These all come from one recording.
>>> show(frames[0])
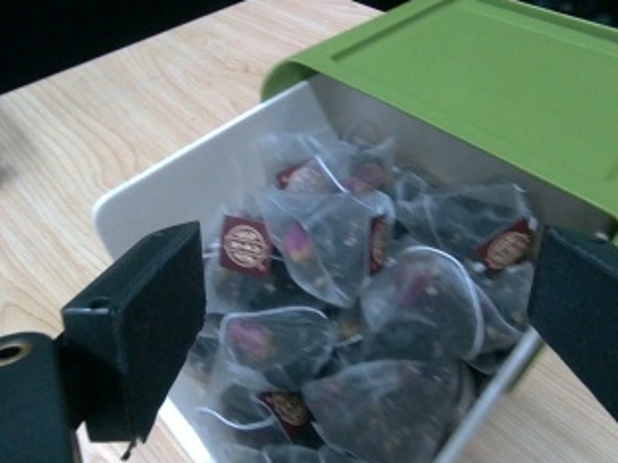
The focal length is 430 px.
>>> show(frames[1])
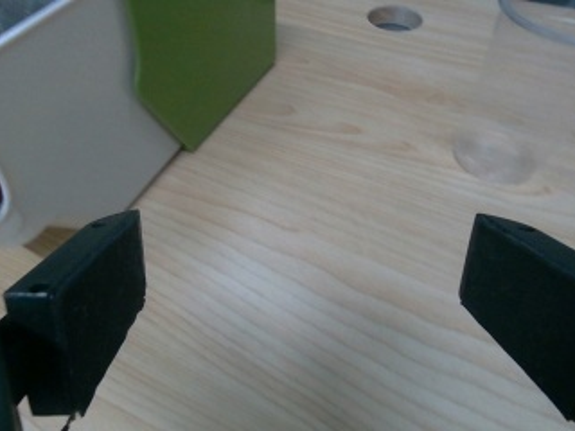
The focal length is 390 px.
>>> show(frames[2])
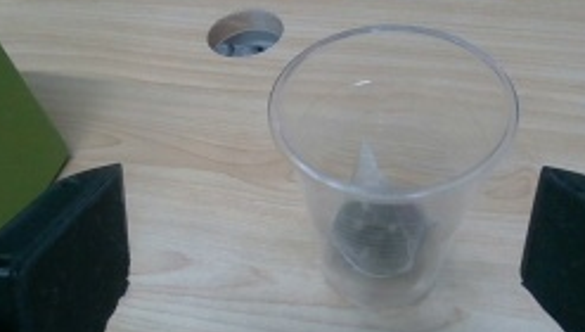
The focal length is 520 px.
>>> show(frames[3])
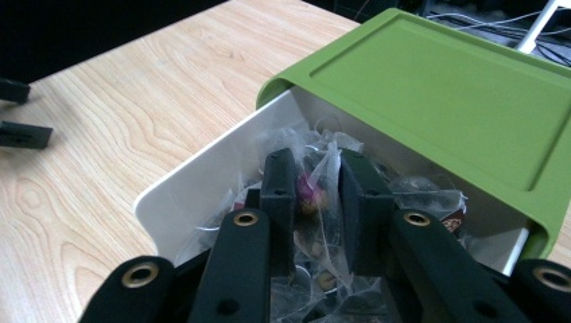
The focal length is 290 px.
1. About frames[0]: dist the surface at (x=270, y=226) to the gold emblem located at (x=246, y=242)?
1.1 centimetres
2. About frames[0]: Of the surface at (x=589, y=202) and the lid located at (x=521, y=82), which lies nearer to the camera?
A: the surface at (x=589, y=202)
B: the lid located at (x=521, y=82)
A
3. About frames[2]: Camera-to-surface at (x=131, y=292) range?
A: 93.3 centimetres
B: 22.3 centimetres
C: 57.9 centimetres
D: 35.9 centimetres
B
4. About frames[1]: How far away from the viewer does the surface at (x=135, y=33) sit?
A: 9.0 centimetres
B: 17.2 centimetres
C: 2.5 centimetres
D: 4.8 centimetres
B
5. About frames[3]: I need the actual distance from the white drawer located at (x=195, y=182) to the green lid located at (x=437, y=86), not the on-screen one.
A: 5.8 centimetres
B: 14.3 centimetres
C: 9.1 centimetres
B
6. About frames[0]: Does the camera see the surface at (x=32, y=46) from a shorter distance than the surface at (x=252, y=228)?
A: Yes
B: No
B
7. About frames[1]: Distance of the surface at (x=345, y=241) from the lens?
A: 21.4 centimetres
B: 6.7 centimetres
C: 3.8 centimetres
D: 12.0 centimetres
A
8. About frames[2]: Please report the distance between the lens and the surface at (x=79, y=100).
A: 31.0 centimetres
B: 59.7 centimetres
A
